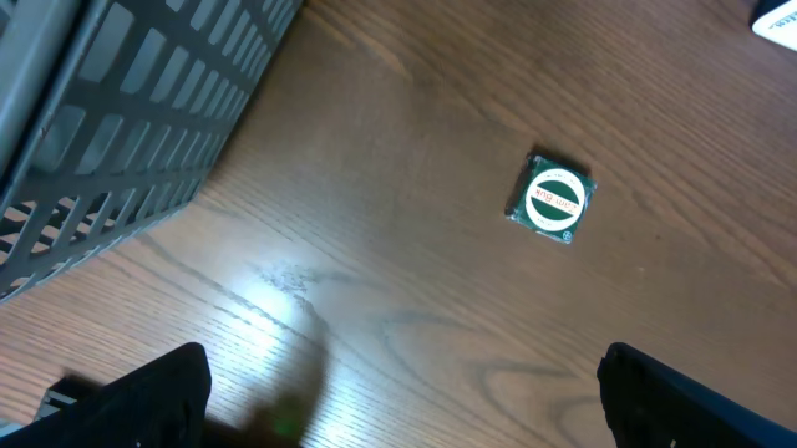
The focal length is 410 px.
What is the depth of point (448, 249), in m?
0.388
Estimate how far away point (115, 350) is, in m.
0.371
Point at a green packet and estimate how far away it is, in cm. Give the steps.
Location: (549, 203)
Edge pixels: (518, 185), (583, 213)
Apparent span = √((583 - 518)² + (213 - 185)²) = 71 px
Real span ≈ 6.4 cm
Distance = focal length × real span / apparent span = 410 × 6.4 / 71 = 37.0 cm
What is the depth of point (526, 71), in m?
0.374
